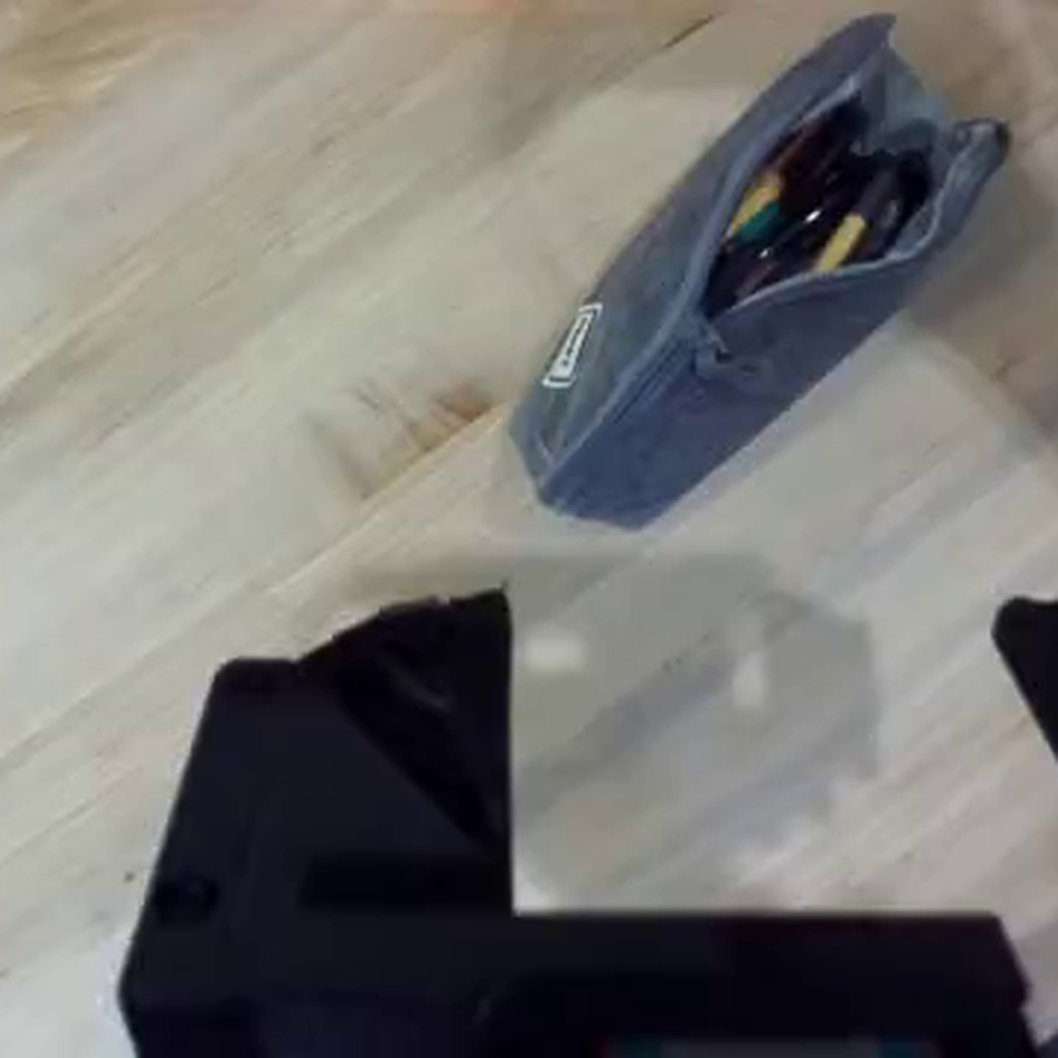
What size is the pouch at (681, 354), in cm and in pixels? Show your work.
Actual size ≈ 24.0 cm
Endpoints: (540, 499), (934, 95)
Size in the image = sqrt((934 - 540)^2 + (499 - 95)^2) = 564 px
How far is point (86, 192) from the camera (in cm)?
49.2
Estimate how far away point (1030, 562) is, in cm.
47.2
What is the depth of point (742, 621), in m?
0.47
